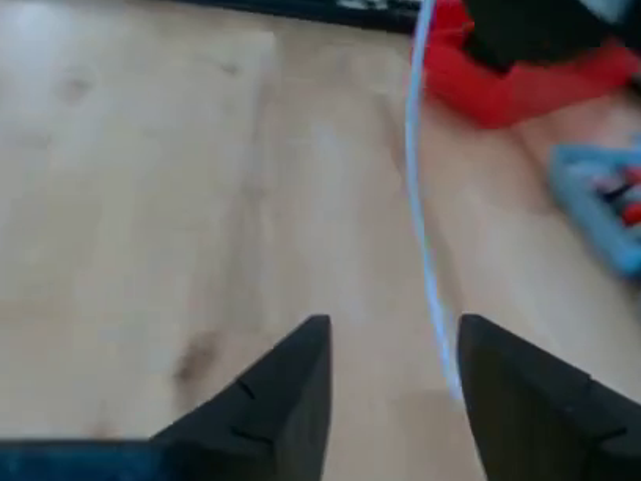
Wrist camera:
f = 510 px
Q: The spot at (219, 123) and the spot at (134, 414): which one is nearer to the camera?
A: spot at (134, 414)
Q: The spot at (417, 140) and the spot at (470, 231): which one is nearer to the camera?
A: spot at (470, 231)
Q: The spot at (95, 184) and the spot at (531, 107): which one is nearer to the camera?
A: spot at (95, 184)
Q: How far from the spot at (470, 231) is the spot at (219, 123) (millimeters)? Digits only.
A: 187
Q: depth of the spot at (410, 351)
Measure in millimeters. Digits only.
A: 233
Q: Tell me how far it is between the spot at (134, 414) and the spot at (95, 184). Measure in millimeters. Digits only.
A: 149
